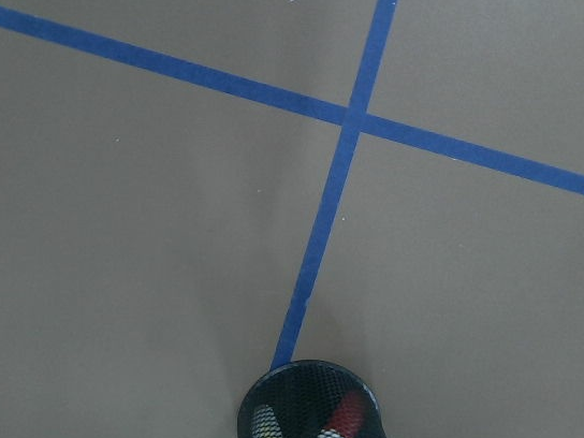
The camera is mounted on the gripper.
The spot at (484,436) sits 292 mm from the camera.
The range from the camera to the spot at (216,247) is 270 mm.
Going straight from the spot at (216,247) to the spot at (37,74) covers 129 mm.
